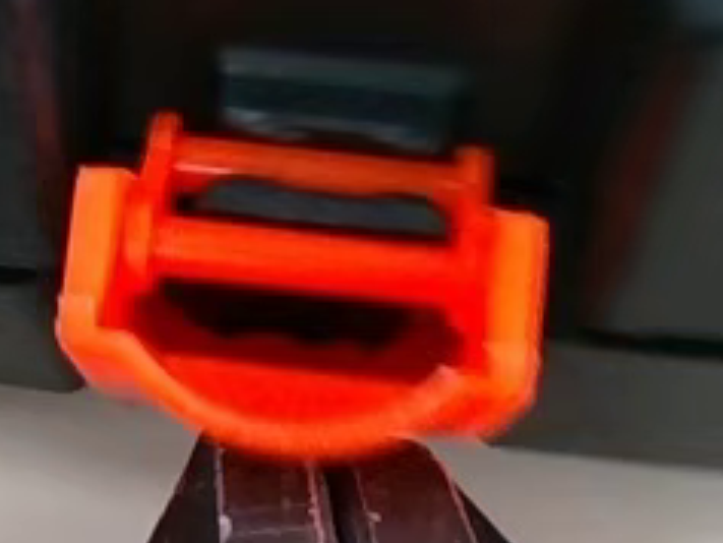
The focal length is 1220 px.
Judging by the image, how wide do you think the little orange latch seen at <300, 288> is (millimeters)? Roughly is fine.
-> 19 mm
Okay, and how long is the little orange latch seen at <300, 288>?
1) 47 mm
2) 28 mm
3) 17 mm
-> 2
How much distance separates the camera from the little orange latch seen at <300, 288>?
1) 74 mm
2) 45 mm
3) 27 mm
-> 1
